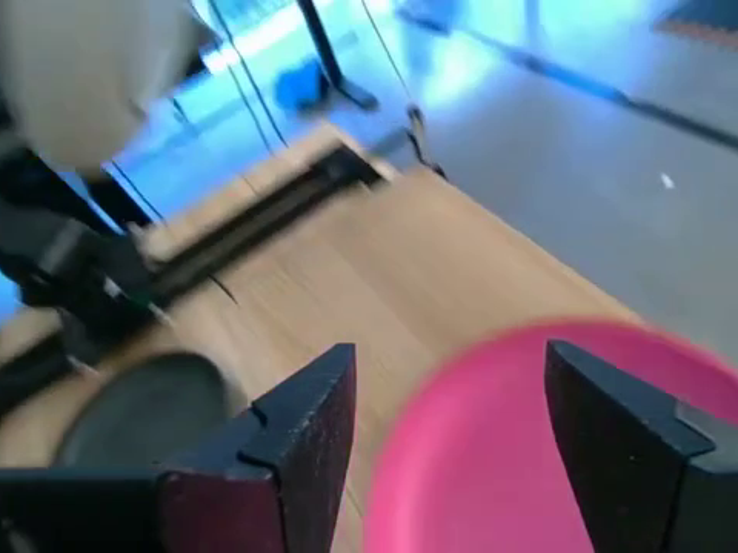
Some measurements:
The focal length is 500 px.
Operator: Estimate how far from the lens the spot at [586, 191] is.
Robot: about 170.2 centimetres
Operator: Give me the range from the camera to the spot at [22, 341].
Robot: about 69.5 centimetres
Operator: depth of the spot at [632, 327]
Robot: about 24.9 centimetres
Operator: Next, the distance between the spot at [632, 327] and the spot at [623, 523].
Robot: about 20.3 centimetres
Operator: Depth to the spot at [526, 232], please.
Robot: about 167.5 centimetres
Operator: Any idea how far the spot at [526, 232] is from the spot at [586, 191]?
Robot: about 27.2 centimetres
Operator: What's nearer the camera in this picture, the spot at [165, 43] or the spot at [695, 225]?
Robot: the spot at [165, 43]
